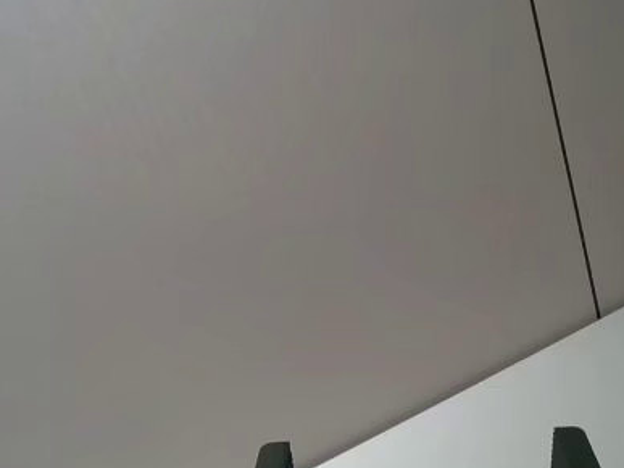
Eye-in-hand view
Quick check: how far is the spot at pixel column 403, row 137 from the wall at pixel column 192, row 108 (cm)? Number only.
18.0
how far away is the spot at pixel column 507, row 430 from the camera in this shot
[cm] Number only.
51.8
Please determine how far apart the spot at pixel column 507, row 430 and the spot at pixel column 434, row 254 are. [cm] Number only.
16.7
Report the depth value at the wall at pixel column 192, row 108. [cm] Number only.
49.9
Checking: how far is the spot at pixel column 421, row 315 from my camera right now (cm)? Number only.
58.6
Say the depth of the spot at pixel column 279, row 233. [cm] Number only.
53.3
Is the spot at pixel column 403, row 137 nearer than 71 centimetres to the camera or not? Answer yes or no.
Yes
From this vantage point, how far off is the spot at pixel column 434, row 254 (cm)? Number only.
58.1
